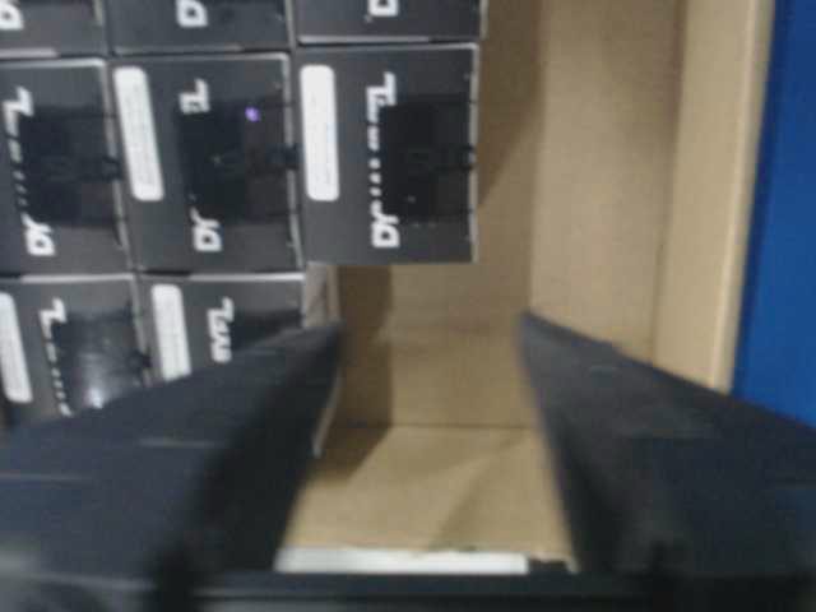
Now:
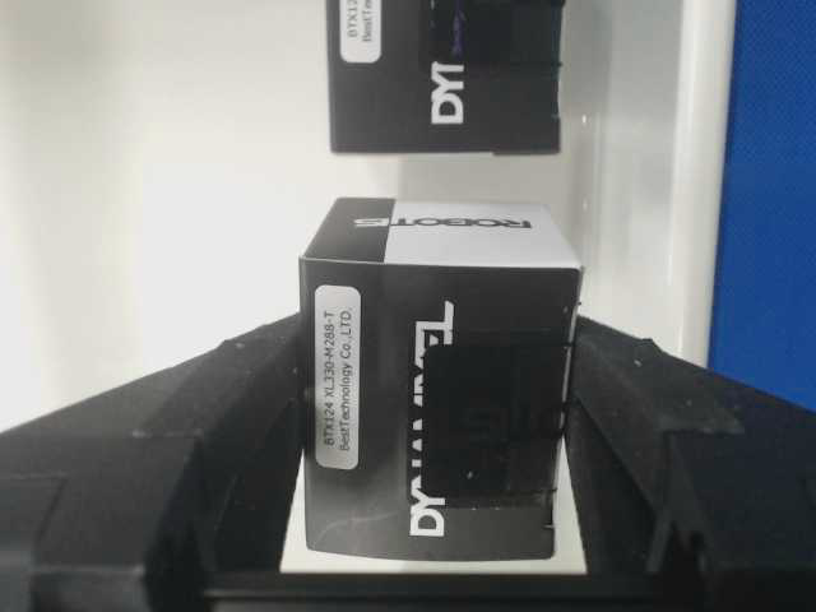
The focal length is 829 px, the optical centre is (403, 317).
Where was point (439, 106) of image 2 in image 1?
out of view
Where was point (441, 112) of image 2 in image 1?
out of view
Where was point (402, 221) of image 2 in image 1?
out of view
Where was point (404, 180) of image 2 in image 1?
out of view
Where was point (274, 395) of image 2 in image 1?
on the gripper
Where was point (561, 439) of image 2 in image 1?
moved
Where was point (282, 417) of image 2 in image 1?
on the gripper
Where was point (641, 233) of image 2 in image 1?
out of view
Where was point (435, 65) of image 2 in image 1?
out of view
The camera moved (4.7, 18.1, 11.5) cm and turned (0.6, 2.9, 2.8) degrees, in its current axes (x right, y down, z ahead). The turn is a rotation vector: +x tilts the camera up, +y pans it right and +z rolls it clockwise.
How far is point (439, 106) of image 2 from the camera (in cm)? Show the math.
Match in image 1: out of view, so can't triangulate
Depth ≈ 16.5 cm
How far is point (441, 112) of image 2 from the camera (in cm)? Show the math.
Match in image 1: out of view, so can't triangulate
Depth ≈ 16.6 cm
